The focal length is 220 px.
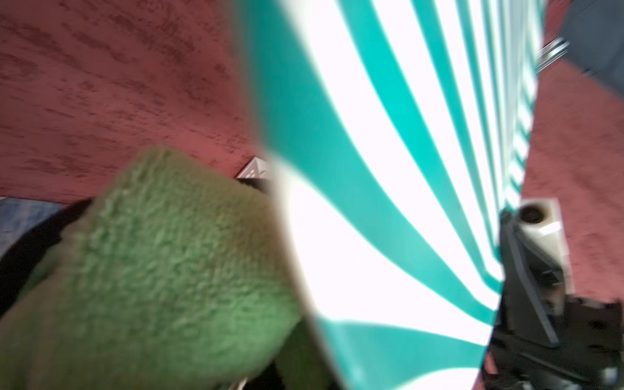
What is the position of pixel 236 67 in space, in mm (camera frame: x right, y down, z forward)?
(-109, -178, 328)

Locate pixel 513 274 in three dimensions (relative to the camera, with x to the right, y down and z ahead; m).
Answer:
(0.131, 0.049, 0.141)

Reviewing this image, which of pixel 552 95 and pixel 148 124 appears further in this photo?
pixel 552 95

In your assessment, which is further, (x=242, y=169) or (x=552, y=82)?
(x=552, y=82)

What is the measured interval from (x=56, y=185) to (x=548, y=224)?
0.693m

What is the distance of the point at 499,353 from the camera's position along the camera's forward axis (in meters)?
0.167

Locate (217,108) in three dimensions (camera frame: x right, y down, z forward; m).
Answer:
(-0.158, -0.136, 0.374)

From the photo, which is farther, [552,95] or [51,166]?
[552,95]

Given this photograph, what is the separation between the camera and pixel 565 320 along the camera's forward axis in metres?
0.143

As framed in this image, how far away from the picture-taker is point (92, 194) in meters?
0.431

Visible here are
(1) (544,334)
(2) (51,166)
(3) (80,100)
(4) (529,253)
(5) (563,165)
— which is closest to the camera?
(1) (544,334)

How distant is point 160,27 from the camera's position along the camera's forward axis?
263 millimetres

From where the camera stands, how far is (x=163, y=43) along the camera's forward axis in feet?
0.906

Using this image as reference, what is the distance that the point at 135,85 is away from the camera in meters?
0.304

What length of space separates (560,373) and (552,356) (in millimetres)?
12

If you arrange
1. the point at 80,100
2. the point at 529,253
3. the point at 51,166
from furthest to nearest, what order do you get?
the point at 51,166, the point at 80,100, the point at 529,253

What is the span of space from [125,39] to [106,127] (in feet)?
0.467

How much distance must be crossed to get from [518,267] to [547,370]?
0.069 m

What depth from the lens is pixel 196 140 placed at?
41.2 centimetres

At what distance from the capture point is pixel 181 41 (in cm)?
28.1

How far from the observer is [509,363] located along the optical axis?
0.544ft

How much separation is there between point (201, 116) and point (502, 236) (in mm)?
418
